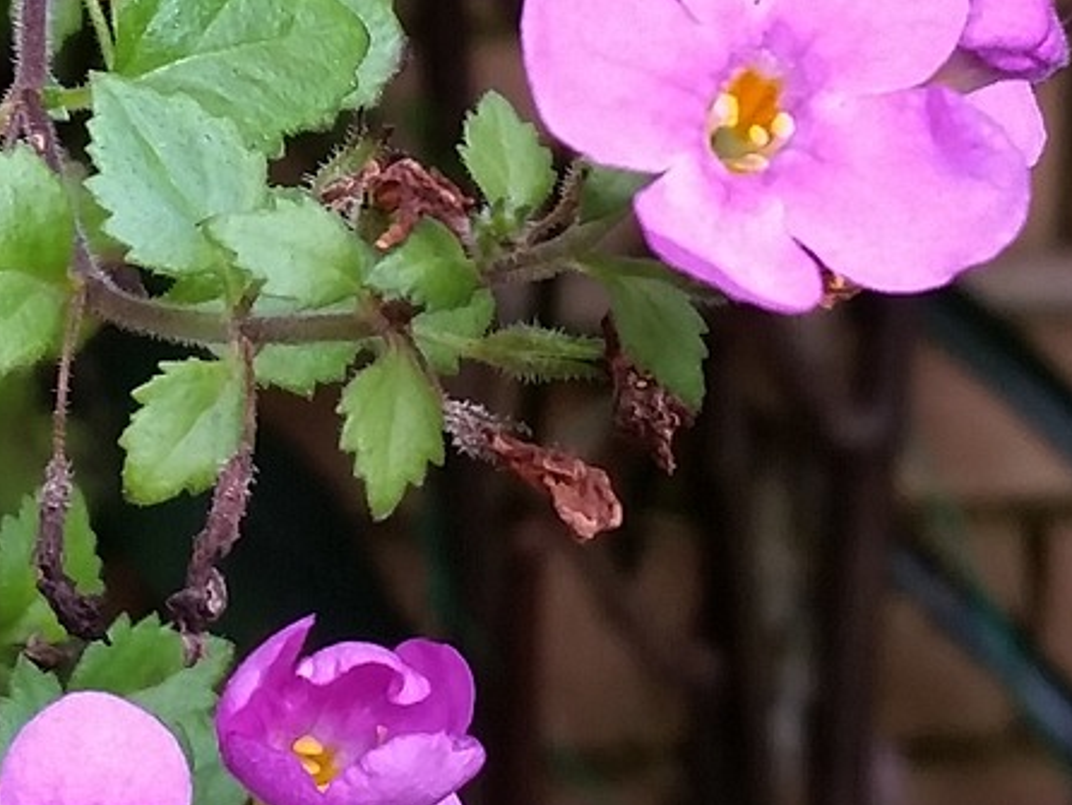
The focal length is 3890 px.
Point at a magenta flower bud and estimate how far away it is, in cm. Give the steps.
Pixel: (349, 729)
Edge pixels: (215, 726), (477, 738)
Apparent size = sqrt((477 - 215)^2 + (738 - 726)^2) = 262 px
Physical size: about 1.1 cm
Depth = focal length * physical size / apparent size = 3890 * 1.1 / 262 = 16.3 cm
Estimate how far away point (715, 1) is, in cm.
15.6
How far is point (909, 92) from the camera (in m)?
0.157
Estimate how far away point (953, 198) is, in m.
0.156
